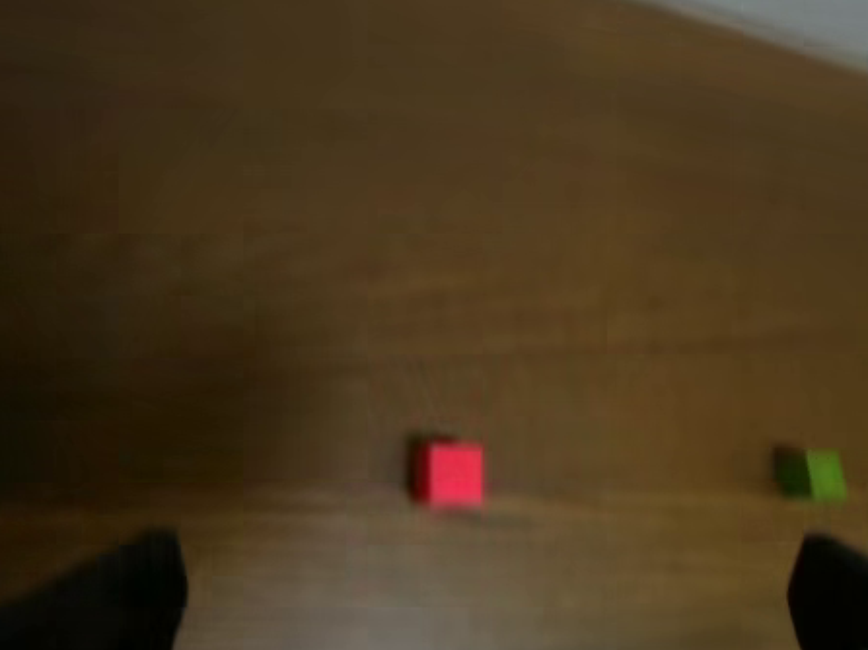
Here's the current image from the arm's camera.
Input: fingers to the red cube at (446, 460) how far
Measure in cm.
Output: Approximately 19.6 cm.
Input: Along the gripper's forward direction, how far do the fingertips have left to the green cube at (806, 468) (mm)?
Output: About 237 mm along the axis.
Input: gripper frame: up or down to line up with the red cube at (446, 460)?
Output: It's down.
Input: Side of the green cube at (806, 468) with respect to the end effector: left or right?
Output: For the green cube at (806, 468), it's right.
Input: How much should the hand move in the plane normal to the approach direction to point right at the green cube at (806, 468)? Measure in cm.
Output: It's 17.8 cm right and 16.0 cm down.
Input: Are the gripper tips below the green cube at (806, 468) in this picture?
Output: Yes.
